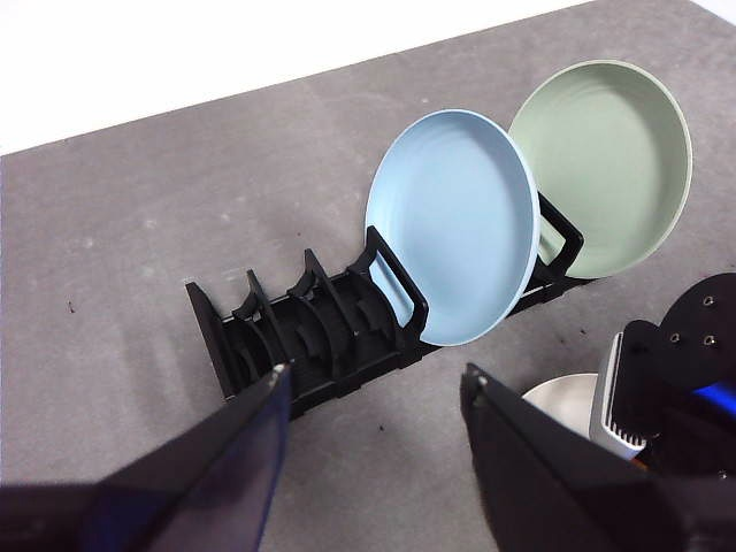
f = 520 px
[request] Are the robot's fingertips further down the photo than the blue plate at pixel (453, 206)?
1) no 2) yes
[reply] 2
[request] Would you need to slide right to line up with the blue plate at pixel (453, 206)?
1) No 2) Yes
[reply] 2
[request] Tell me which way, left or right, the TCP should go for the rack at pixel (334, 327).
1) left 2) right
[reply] 1
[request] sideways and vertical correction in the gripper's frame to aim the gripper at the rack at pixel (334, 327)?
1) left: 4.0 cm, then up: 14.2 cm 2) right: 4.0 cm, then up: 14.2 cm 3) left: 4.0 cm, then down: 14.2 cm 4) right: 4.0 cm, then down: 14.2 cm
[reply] 3
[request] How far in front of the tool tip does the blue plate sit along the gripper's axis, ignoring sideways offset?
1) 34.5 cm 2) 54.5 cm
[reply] 1
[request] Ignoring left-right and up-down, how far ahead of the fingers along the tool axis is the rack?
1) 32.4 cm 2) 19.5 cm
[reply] 1
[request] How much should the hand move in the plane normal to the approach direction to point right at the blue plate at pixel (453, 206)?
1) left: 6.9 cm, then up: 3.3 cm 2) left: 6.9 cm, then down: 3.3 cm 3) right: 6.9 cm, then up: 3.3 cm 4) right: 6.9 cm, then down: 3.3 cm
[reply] 4
